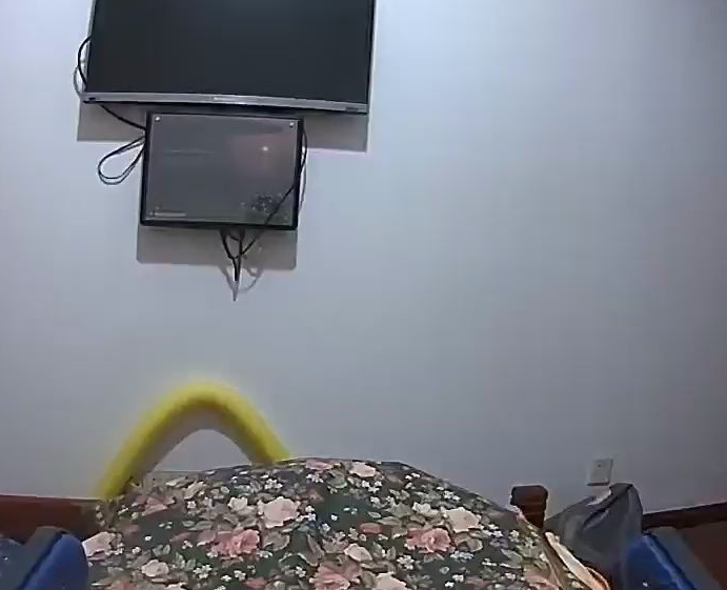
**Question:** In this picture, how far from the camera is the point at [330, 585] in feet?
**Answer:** The point at [330, 585] sits about 2.2 ft away.

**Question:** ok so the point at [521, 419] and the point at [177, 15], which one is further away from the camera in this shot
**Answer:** My answer is the point at [521, 419].

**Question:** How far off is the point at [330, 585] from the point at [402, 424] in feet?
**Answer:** My estimate is 3.8 ft.

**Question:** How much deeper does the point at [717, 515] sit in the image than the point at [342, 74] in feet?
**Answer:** Estimated 1.7 ft.

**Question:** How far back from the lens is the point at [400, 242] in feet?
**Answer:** Roughly 5.8 ft.

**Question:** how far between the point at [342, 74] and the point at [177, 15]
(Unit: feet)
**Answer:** The distance is about 1.5 ft.

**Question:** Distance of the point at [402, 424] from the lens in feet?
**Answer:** It's 6.0 ft away.

